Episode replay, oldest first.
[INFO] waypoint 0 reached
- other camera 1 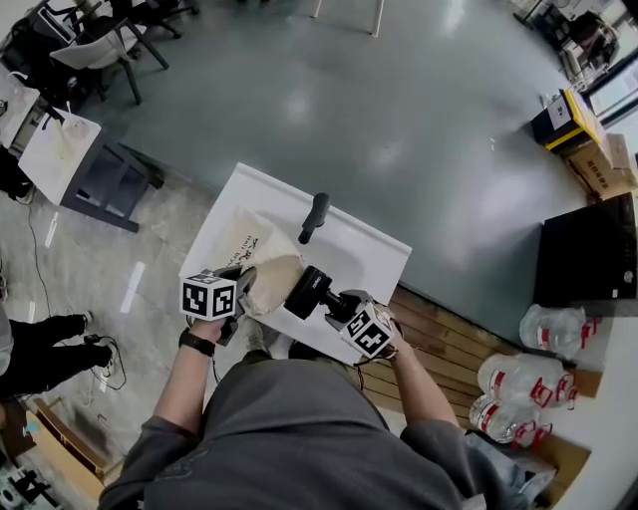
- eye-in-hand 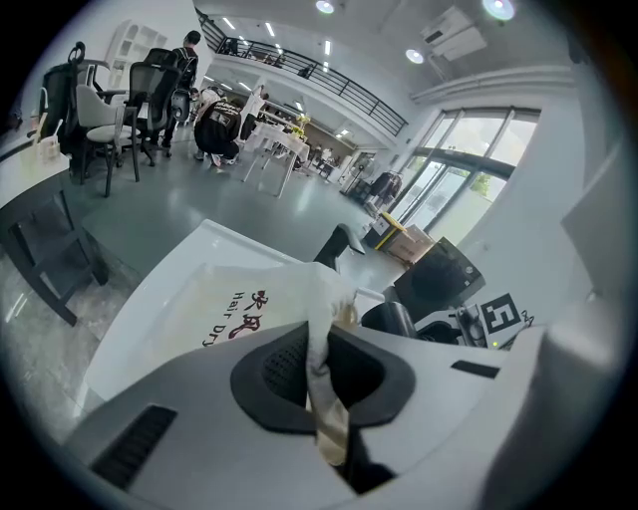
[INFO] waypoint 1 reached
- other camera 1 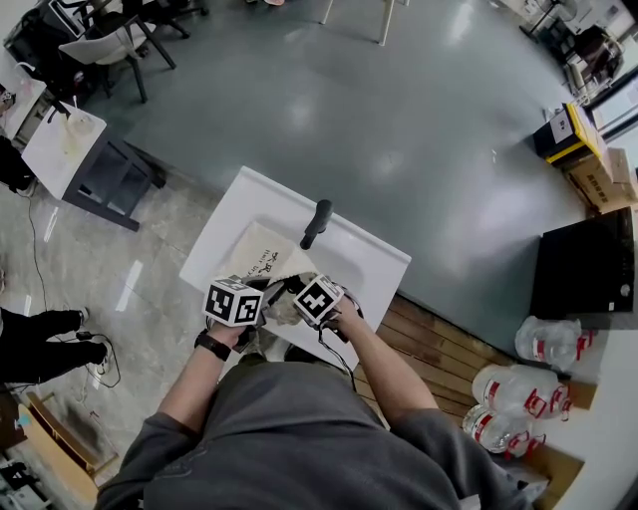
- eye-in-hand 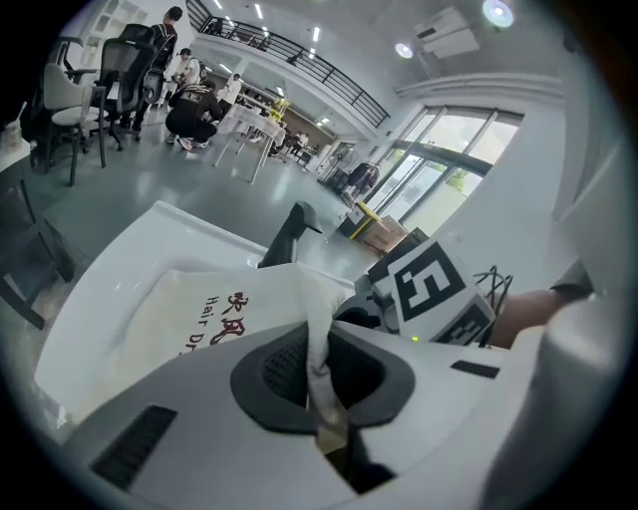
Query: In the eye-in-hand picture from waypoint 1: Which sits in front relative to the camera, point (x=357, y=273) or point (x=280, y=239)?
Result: It looks like point (x=280, y=239) is nearer.
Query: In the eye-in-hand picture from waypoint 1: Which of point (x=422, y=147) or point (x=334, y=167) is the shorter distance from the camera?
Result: Point (x=422, y=147) is in front.
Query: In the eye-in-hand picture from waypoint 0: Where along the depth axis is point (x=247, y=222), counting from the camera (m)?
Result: It's 1.17 meters away.
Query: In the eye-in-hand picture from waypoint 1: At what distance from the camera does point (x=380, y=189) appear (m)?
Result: 3.89 meters from the camera.
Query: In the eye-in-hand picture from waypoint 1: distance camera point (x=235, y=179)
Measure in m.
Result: 1.49 meters, roughly.
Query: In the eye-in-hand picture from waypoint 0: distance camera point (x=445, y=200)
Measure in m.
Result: Its depth is about 2.49 meters.
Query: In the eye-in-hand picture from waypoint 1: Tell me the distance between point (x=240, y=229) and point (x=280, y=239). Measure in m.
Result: approx 0.92 meters
